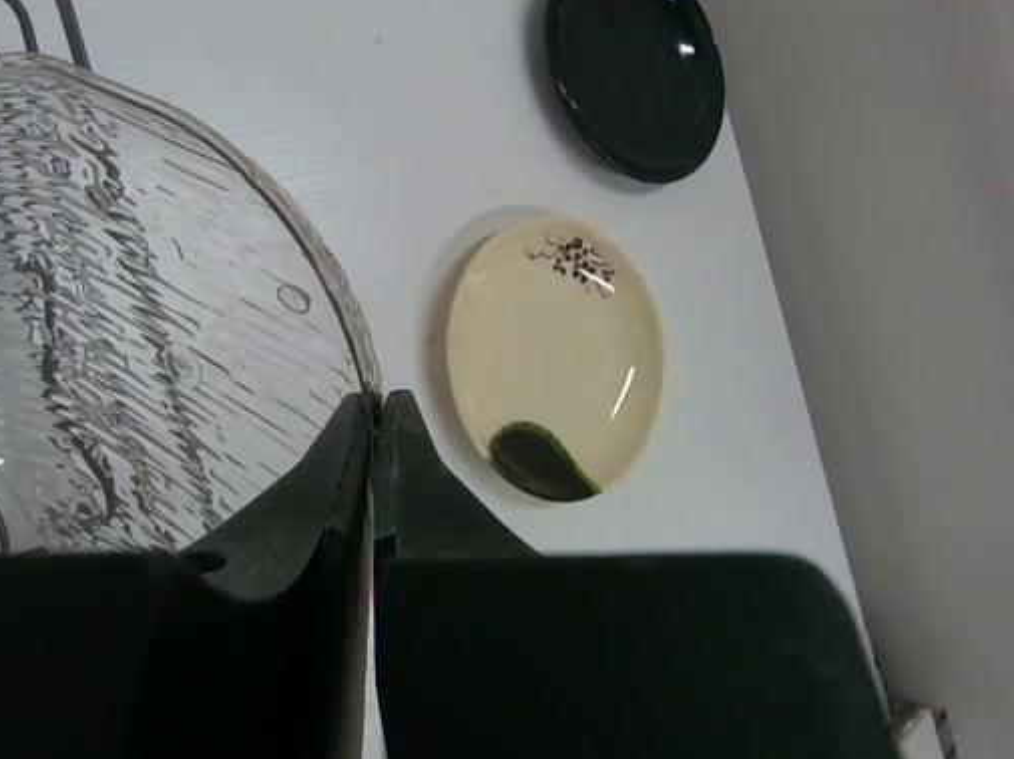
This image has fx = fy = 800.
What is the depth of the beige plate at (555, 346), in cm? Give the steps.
Actual size ≈ 15.1 cm
Opposite edges: (532, 219), (578, 498)
Apparent size = √((578 − 532)² + (498 − 219)²) = 283 px
Depth = focal length × actual size ÷ apparent size = 800 × 15.1 ÷ 283 = 42.7 cm
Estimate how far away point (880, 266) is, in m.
0.543
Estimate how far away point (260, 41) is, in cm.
37.0
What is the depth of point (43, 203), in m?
0.172
